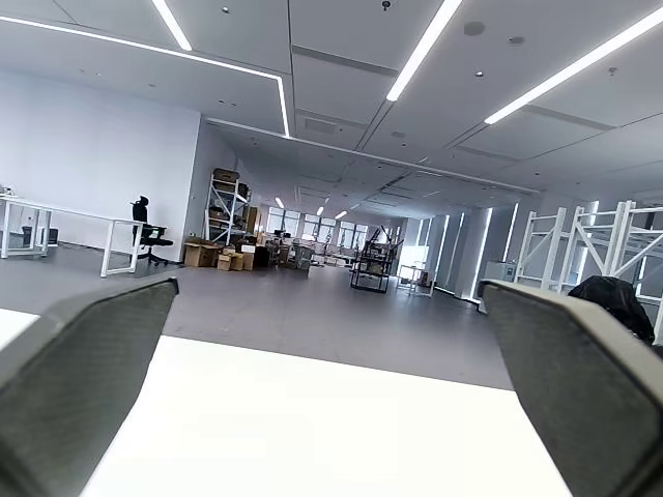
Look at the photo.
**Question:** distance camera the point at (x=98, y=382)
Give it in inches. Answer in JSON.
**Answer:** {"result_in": 2.4}

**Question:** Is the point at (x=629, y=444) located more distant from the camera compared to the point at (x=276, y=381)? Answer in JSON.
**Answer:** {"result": false}

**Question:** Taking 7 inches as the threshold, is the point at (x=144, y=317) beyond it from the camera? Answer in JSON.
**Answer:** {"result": false}

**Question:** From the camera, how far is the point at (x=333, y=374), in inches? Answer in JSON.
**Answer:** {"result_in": 16.6}

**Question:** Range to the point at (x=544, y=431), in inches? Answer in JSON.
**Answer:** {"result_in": 2.8}

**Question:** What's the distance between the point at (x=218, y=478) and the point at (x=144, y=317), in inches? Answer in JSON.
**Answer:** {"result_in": 7.7}

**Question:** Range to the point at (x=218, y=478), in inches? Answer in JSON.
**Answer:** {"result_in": 8.6}

